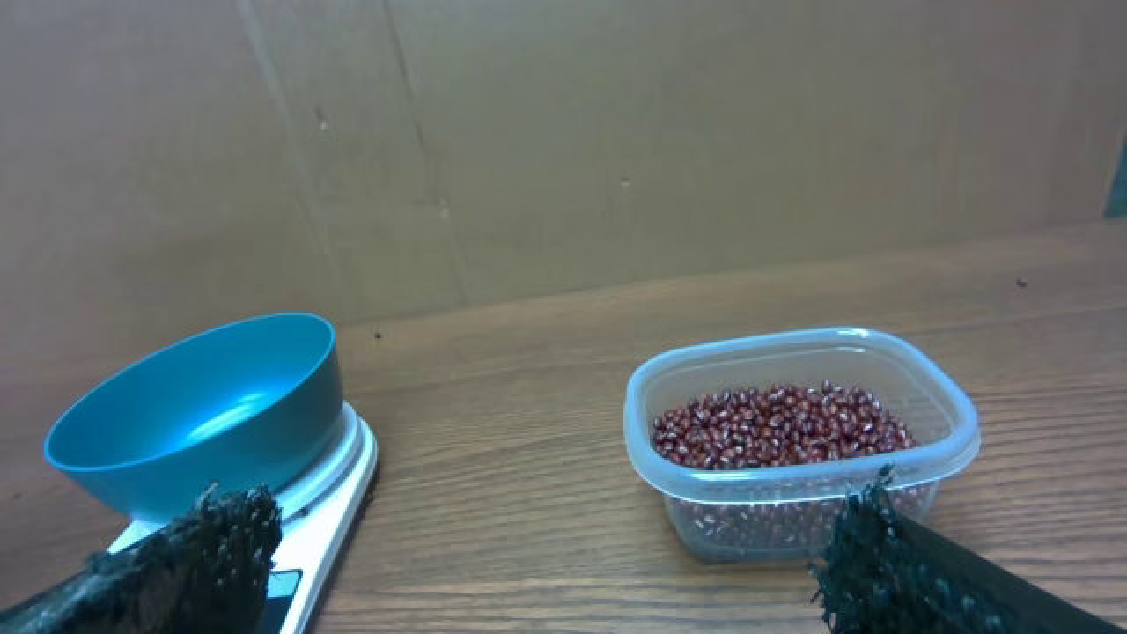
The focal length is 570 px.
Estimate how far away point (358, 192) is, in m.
0.599
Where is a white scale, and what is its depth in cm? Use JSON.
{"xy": [319, 499], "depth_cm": 35.5}
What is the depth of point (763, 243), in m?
0.599
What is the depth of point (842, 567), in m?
0.097
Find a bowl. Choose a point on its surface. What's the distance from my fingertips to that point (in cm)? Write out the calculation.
Where the fingertips would meet: pixel (558, 524), depth ≈ 9.5 cm
Bowl: pixel (749, 513), depth ≈ 25.4 cm
Forward = object depth − fingertip depth = 25.4 − 9.5 = 15.9 cm
Right of the fingertips ≈ 8.5 cm
Down from the fingertips ≈ 5.4 cm
Distance = √(forward² + right² + down²) = √(15.9² + 8.5² + 5.4²) = 18.8 cm
